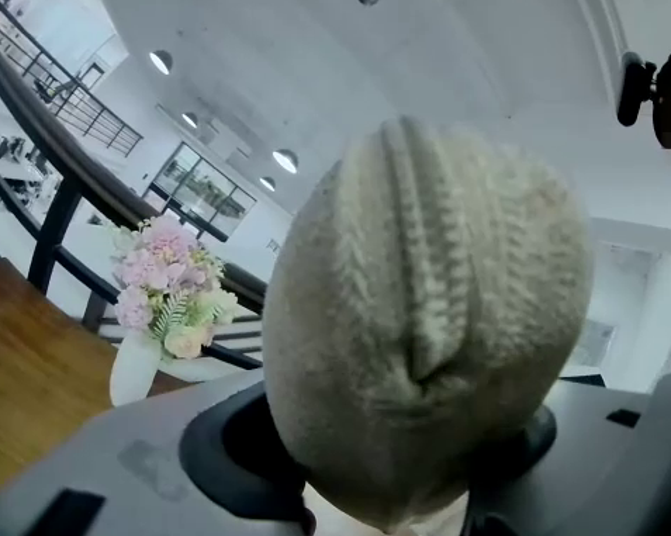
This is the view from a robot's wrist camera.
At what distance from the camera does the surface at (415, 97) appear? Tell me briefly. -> Estimated at 6.7 ft.
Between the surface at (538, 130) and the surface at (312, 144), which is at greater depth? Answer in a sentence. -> The surface at (312, 144) is further away.
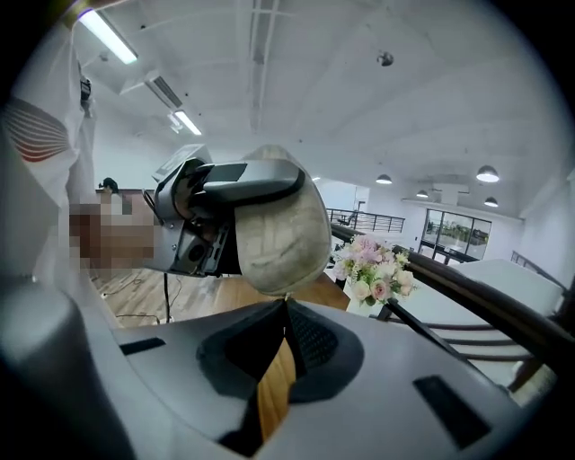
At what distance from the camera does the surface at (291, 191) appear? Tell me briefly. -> Estimated at 0.4 ft.
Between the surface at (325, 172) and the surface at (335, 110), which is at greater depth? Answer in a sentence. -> The surface at (325, 172) is further away.
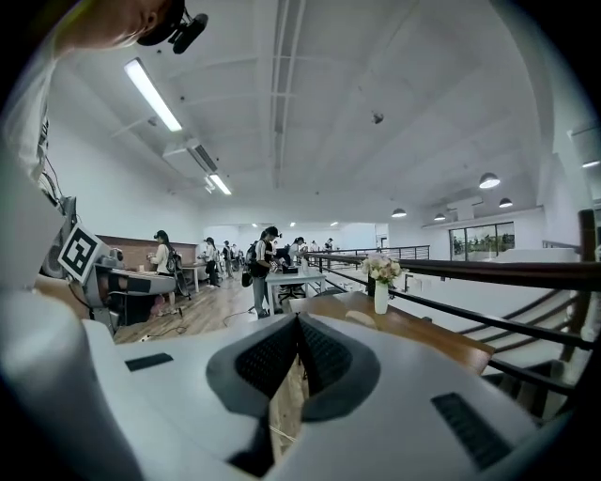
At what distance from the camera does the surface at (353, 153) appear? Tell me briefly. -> Estimated at 9.9 ft.
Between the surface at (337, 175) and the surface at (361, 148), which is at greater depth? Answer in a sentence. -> The surface at (337, 175) is further away.
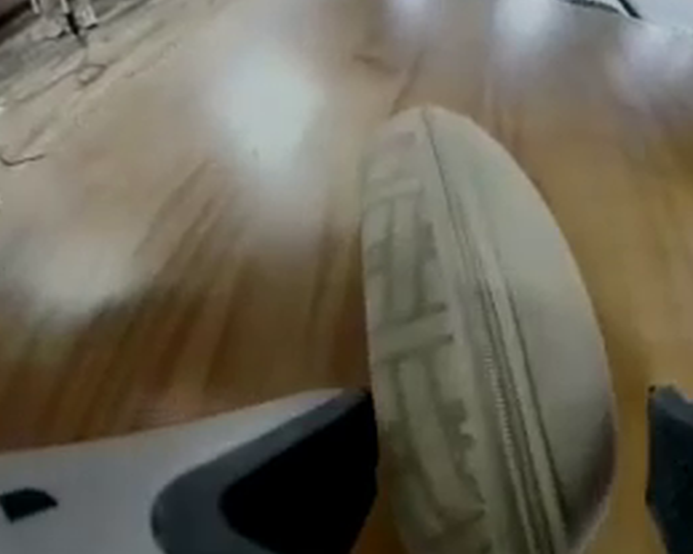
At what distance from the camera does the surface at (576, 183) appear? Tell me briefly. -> Estimated at 0.7 ft.
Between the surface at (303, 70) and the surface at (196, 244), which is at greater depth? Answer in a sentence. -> The surface at (303, 70) is further away.
